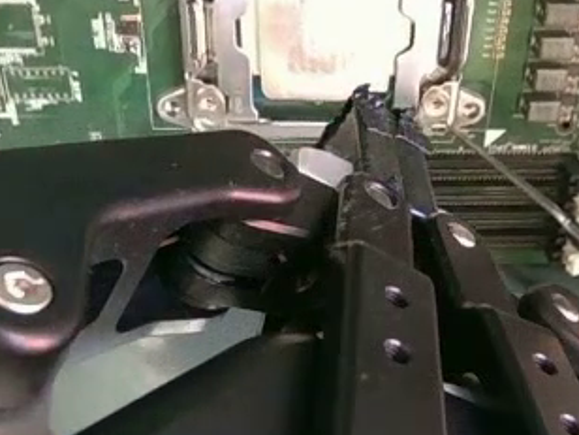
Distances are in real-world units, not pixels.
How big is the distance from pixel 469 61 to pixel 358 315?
15.8cm

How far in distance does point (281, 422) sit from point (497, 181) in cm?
18.8

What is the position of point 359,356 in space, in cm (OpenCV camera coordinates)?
(0.7, 1.4, 7.8)

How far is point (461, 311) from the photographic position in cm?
10.4

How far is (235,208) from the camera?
0.339ft

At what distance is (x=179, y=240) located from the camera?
10.8 centimetres

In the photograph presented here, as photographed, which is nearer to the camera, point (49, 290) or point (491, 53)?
point (49, 290)

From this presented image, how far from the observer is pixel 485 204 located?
252 millimetres

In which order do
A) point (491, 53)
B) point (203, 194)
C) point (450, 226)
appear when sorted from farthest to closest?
1. point (491, 53)
2. point (450, 226)
3. point (203, 194)

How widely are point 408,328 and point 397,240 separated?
1.01 inches

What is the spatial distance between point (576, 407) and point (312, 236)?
45 mm

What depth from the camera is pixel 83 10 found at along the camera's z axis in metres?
0.217

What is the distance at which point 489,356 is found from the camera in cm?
9.4

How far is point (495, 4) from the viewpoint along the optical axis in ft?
0.701

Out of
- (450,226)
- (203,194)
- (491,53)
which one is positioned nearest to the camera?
(203,194)

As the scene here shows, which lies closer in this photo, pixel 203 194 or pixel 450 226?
pixel 203 194

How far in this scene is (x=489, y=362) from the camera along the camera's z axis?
0.094m

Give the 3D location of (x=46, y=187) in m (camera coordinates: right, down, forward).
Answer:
(-0.027, -0.003, 0.085)

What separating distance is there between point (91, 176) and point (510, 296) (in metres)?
0.064

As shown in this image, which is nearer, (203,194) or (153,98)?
(203,194)

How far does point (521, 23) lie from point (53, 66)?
0.141 m

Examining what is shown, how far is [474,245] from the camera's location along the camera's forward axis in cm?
12.4

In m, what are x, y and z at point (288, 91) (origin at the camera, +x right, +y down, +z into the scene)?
(0.000, -0.038, 0.222)
